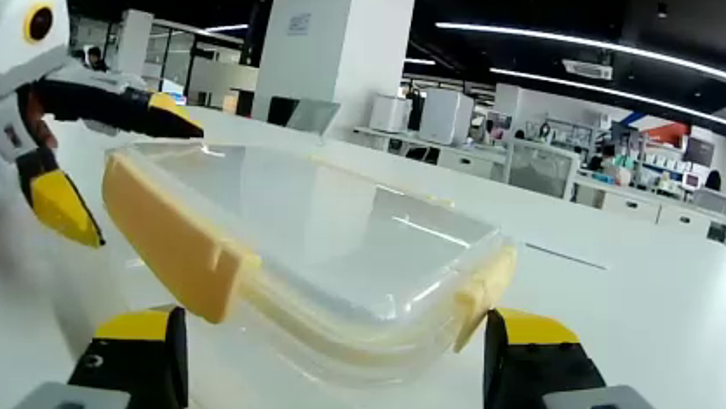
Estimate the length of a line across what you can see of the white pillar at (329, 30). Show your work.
Real size ≈ 148.7 cm
Opposite edges: (270, 19), (405, 46)
Apparent size = sqrt((405 - 270)^2 + (46 - 19)^2) = 138 px
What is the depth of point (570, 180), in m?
1.820
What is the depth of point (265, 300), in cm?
9.9
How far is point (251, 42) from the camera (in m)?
4.133
